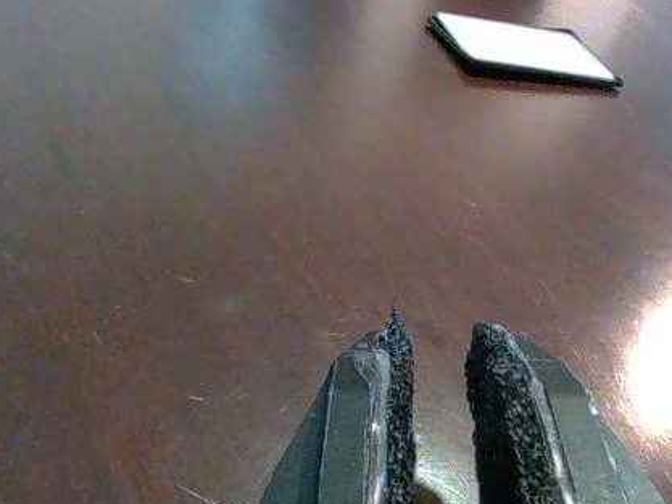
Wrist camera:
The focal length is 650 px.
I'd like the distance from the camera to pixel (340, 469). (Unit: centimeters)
7.4 centimeters

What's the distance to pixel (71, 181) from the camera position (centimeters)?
17.1 centimeters

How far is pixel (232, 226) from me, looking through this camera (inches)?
6.8 inches

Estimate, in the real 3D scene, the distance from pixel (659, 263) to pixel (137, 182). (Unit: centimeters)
16.3 centimeters

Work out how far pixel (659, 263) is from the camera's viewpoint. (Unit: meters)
0.206 meters

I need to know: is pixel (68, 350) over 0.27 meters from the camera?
No

